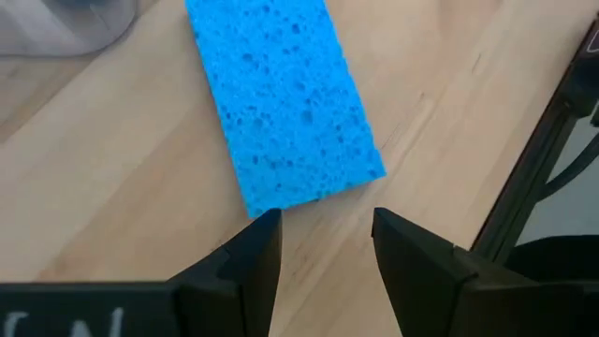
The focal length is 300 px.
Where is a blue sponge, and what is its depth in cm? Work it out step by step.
Position in the image: (304, 153)
Edge pixels: (217, 110), (348, 71)
Span in the image = sqrt((348 - 217)^2 + (110 - 71)^2) = 137 px
Actual span ≈ 6.2 cm
Depth = focal length * actual span / span in the image = 300 * 6.2 / 137 = 13.6 cm
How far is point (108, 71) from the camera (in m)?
0.134
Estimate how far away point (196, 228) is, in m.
0.133
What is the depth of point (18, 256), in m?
0.118
